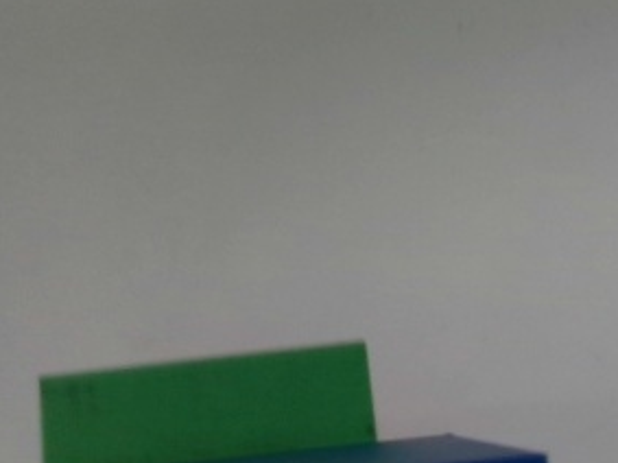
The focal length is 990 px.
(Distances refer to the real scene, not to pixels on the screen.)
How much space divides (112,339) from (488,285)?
9.3 cm

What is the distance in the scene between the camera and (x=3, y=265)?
0.838 ft

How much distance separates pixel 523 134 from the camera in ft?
0.797

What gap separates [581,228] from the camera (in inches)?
9.42

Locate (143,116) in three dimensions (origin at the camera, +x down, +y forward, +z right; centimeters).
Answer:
(-2.9, 25.5, -4.2)

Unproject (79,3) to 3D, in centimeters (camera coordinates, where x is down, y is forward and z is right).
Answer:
(-5.9, 26.0, -5.9)

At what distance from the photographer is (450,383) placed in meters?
0.240

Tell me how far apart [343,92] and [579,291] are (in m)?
0.077

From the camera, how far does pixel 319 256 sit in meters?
0.247

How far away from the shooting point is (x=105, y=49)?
258mm

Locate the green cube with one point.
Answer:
(206,407)

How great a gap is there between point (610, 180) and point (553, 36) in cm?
3.9

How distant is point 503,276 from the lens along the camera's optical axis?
0.790ft

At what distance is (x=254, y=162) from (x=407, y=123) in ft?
0.131

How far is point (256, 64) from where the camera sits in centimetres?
25.3
